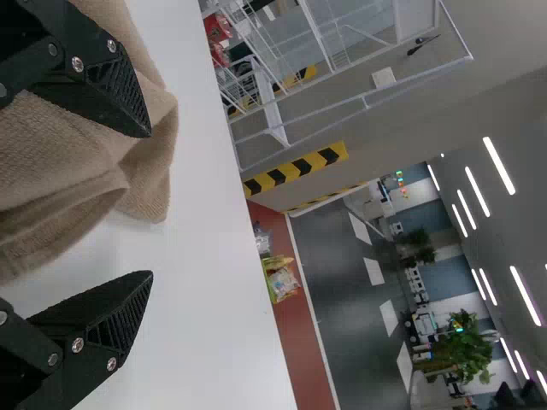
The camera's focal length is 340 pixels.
Q: Estimate the distance between the camera and pixel (402, 54). [centimetres] Number only.
A: 206
Q: Depth check: which is nearer the camera, pixel (124, 217) or pixel (393, 366)?
A: pixel (124, 217)
Q: Distance of the towel at (68, 162) from the lens? [centimetres] Number only.
A: 17
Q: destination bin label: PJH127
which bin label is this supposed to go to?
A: it should go to the bin labelled PJH127.
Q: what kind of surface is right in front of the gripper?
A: it's a plain, smooth white surface like a tabletop.
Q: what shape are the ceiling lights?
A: they're long, thin straight bars.
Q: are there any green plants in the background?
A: yes, there are
Q: How far back from the lens is pixel (529, 196)? [centimetres] Number only.
A: 481
